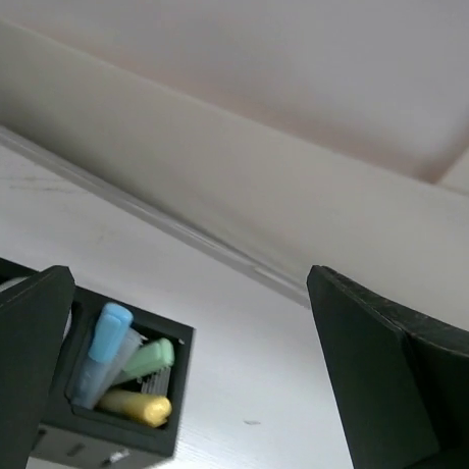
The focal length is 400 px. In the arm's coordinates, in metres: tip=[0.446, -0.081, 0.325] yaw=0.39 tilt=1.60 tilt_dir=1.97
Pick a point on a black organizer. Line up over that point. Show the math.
Black organizer: pixel (75, 437)
Going straight down, the gripper lands at: (78, 411)
Error right in the picture ≈ 0.005 m
Error up in the picture ≈ -0.013 m
Picture right, in the arm's axes = (cos(yaw), sin(yaw)) = (cos(0.39), sin(0.39)) = (0.925, 0.380)
Picture up, in the arm's axes = (-sin(yaw), cos(yaw)) = (-0.380, 0.925)
Move = error right × picture right + error up × picture up = 0.005 × (0.925, 0.380) + (-0.013) × (-0.380, 0.925) = (0.010, -0.010) m
New position = tip + move = (0.446, -0.081) + (0.010, -0.010) = (0.456, -0.091) m
Length of the move = √(0.010² + (-0.010)²) = 0.014 m
Lined up before the move (within 0.02 m)? 0.014 < 0.02, so yes
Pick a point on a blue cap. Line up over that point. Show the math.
Blue cap: pixel (114, 321)
Going straight down, the gripper lands at: (78, 411)
Error right in the picture ≈ 0.012 m
Error up in the picture ≈ 0.064 m
Picture right, in the arm's axes = (cos(yaw), sin(yaw)) = (cos(0.39), sin(0.39)) = (0.925, 0.380)
Picture up, in the arm's axes = (-sin(yaw), cos(yaw)) = (-0.380, 0.925)
Move = error right × picture right + error up × picture up = 0.012 × (0.925, 0.380) + 0.064 × (-0.380, 0.925) = (-0.013, 0.064) m
New position = tip + move = (0.446, -0.081) + (-0.013, 0.064) = (0.433, -0.017) m
Length of the move = √((-0.013)² + 0.064²) = 0.065 m
Lined up before the move (within 0.02 m)? 0.065 ≥ 0.02, so no
